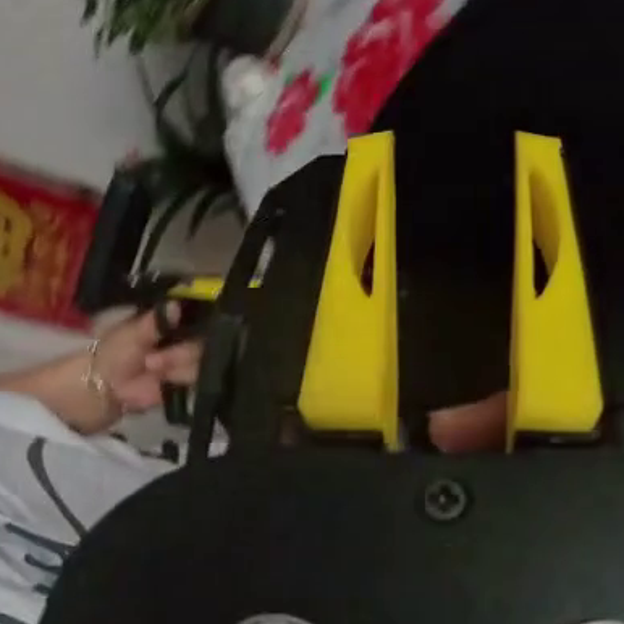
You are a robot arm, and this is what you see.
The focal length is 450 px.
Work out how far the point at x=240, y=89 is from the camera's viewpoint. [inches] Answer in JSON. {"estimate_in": 27.7}
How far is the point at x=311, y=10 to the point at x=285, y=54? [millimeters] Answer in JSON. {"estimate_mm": 84}
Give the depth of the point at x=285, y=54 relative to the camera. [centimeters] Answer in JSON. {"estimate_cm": 65.6}
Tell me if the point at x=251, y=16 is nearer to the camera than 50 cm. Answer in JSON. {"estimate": false}
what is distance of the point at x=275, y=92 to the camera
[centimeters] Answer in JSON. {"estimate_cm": 65.5}
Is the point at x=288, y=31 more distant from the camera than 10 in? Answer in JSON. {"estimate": true}
